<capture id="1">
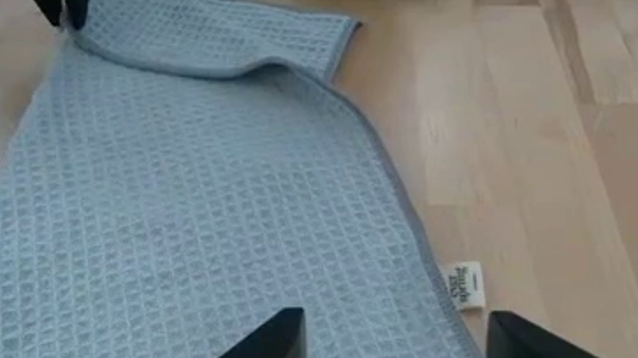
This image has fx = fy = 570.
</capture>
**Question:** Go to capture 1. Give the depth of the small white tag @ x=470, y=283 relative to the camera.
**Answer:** 26.3 cm

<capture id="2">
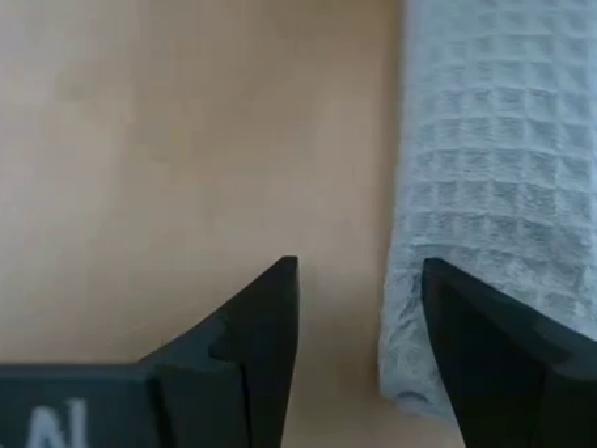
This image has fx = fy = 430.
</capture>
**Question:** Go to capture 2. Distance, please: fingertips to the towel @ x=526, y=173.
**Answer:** 5.3 cm

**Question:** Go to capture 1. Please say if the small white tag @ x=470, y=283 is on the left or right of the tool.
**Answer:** right

